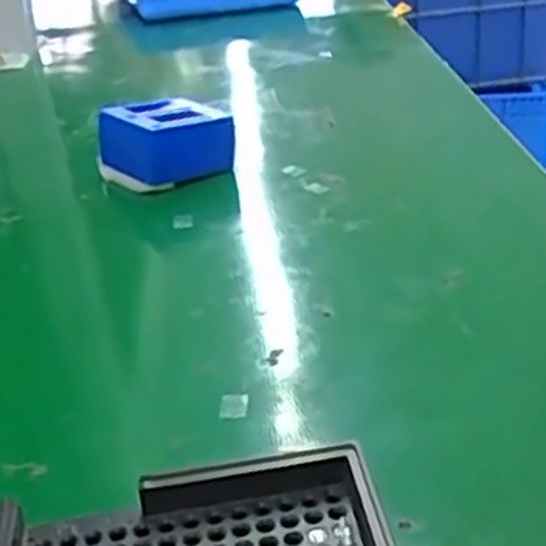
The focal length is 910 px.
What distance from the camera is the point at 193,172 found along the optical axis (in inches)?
18.39

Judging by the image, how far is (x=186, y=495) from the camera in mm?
235

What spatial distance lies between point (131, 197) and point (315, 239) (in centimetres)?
11.0

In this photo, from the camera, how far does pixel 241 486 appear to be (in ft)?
0.776

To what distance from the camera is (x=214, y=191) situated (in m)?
0.476

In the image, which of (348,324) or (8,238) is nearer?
(348,324)

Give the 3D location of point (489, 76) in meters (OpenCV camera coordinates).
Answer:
(0.444, -0.403, 1.839)

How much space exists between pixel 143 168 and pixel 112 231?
4.3cm

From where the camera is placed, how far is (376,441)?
27.8cm

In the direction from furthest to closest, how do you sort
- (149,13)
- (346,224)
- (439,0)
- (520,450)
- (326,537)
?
(439,0), (149,13), (346,224), (520,450), (326,537)

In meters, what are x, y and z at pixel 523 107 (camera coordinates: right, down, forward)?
(0.519, -0.342, 1.851)

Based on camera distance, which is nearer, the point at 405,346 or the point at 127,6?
the point at 405,346

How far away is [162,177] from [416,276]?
0.156 metres

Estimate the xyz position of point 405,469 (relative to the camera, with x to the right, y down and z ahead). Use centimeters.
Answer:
(3.9, 5.7, 26.5)

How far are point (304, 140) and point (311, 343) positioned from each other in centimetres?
21.2

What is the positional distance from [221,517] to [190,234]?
0.204 metres

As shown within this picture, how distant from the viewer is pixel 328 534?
22.3 cm

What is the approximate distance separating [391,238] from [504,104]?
1.532 meters

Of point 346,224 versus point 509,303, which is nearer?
point 509,303

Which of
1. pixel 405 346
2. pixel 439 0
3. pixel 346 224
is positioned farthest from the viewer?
pixel 439 0

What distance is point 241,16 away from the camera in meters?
0.832

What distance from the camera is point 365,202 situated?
17.05 inches

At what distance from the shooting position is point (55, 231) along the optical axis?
0.429 metres
